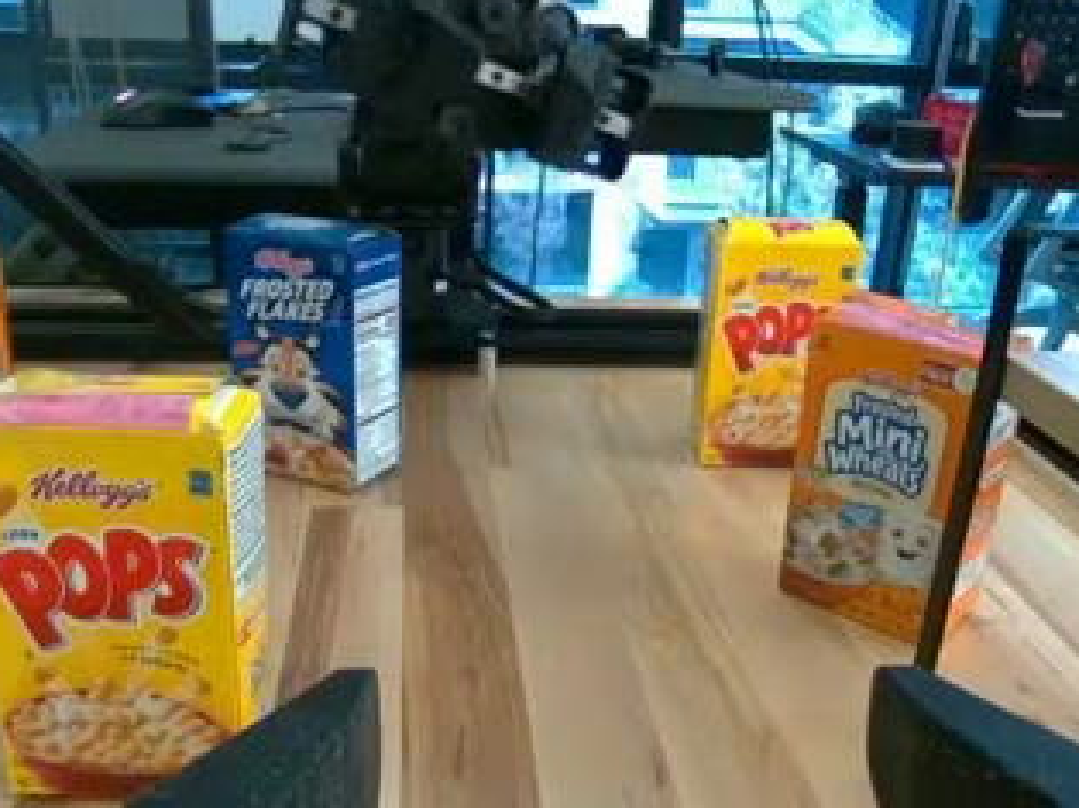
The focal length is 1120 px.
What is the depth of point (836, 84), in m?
3.778
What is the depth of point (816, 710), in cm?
40.3
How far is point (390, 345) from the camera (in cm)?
54.8
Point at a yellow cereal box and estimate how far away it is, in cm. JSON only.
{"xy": [781, 259], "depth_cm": 55.4}
